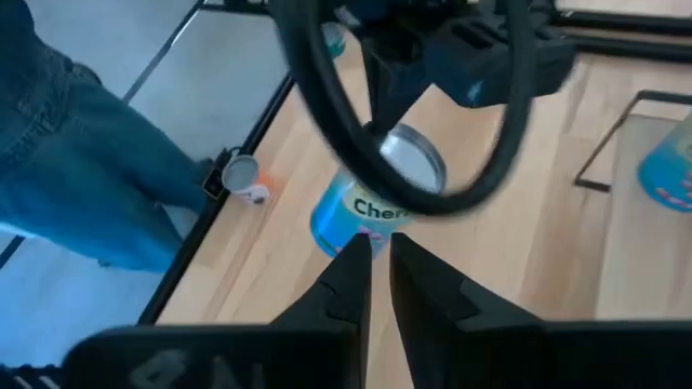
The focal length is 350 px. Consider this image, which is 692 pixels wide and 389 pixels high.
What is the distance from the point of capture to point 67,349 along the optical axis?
1501mm

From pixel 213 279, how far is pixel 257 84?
1.56 metres

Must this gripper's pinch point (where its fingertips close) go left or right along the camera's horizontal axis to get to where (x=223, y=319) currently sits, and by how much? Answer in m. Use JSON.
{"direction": "left", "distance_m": 0.189}

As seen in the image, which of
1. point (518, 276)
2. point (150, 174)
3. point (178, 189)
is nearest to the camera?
point (518, 276)

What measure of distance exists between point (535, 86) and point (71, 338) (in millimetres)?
1997

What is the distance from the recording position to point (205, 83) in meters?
2.01

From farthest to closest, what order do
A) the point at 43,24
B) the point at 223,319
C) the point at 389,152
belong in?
the point at 43,24 → the point at 223,319 → the point at 389,152

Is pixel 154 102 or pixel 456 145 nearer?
pixel 456 145

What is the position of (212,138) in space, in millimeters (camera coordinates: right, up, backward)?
(-672, 266, -1782)

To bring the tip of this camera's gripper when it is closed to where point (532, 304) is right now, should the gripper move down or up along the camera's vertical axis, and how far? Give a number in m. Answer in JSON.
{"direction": "down", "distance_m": 0.122}

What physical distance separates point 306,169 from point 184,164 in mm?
791

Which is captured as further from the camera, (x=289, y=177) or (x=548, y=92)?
(x=289, y=177)

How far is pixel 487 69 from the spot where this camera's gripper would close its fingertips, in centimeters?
8.0

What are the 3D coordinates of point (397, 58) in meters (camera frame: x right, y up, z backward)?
(0.029, 0.073, -0.194)

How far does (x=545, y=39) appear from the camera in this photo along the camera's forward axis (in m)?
0.14

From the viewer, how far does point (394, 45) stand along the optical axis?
0.638 feet

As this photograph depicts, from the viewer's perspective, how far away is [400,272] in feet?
0.31

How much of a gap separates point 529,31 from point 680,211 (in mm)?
295

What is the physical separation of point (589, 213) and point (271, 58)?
1863 mm

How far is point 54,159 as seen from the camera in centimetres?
79.3

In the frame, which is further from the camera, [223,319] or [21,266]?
[21,266]

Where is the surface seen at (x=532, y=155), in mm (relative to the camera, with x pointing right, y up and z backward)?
(277, 53, -515)

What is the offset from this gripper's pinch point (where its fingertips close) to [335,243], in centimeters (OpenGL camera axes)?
(-1.8, -2.2, -16.4)

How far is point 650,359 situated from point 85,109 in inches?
42.87

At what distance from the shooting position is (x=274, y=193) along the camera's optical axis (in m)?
0.59

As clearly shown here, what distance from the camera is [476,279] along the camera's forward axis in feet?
1.51

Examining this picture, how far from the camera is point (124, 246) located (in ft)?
3.41
